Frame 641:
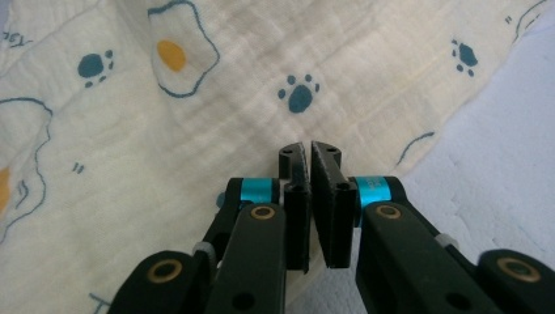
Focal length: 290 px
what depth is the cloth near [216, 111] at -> Somewhere near 10.6 centimetres.
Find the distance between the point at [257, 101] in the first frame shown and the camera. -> The camera is 10.7 centimetres from the point at [257, 101] in the first frame shown.
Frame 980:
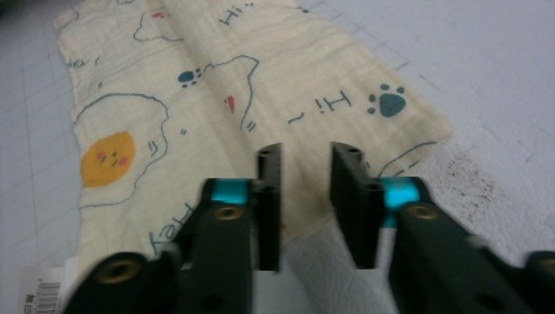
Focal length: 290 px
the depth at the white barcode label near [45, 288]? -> Looks like 13.2 centimetres.
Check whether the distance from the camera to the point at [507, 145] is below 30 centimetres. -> yes
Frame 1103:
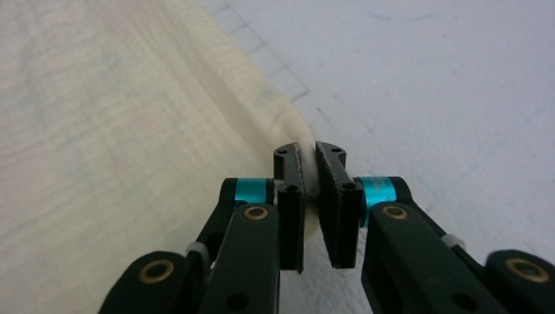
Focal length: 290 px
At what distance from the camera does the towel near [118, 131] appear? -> The depth is 14.0 centimetres.
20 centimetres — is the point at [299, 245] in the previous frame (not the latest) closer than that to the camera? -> yes
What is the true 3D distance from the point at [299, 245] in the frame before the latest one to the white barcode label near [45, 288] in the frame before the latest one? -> Around 12.1 centimetres.
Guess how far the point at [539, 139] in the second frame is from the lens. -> It's 11.8 centimetres away.
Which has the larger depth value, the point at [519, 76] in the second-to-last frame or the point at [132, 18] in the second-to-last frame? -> I'd go with the point at [132, 18] in the second-to-last frame.
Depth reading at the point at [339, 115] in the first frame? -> The point at [339, 115] in the first frame sits about 10.4 centimetres away.
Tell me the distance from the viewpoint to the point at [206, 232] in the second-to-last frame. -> Estimated at 6.2 centimetres.
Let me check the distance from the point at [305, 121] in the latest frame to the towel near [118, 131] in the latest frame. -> I get 9.2 centimetres.
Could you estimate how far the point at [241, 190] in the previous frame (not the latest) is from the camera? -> It's roughly 7.9 centimetres from the lens.
